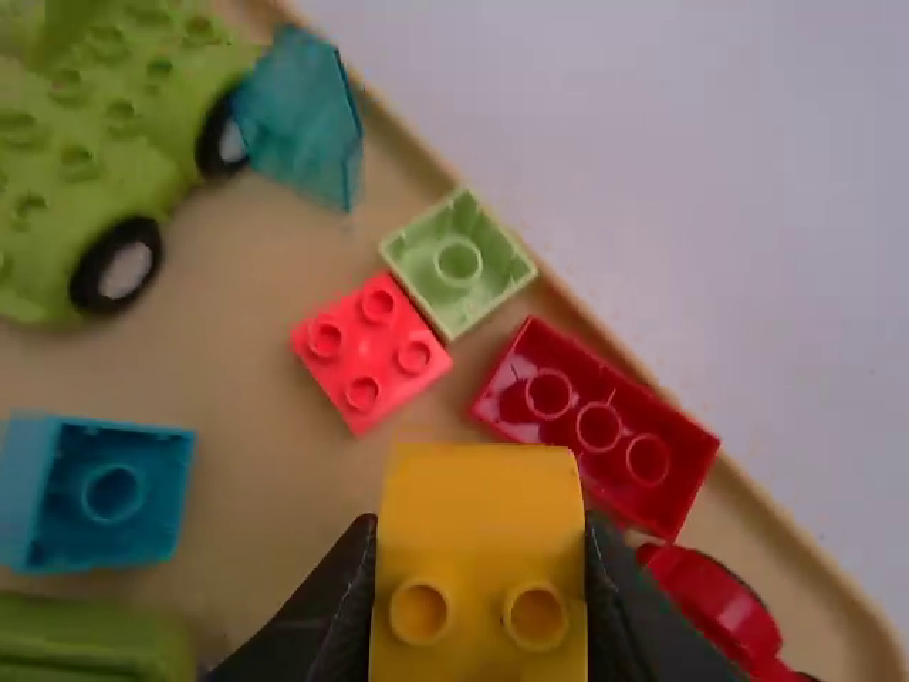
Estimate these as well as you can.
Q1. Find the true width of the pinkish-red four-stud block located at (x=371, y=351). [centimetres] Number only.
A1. 3

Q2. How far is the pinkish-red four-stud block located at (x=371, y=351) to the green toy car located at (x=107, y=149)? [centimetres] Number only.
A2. 9

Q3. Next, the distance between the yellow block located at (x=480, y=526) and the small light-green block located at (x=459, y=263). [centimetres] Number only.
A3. 9

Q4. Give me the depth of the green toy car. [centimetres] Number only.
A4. 14

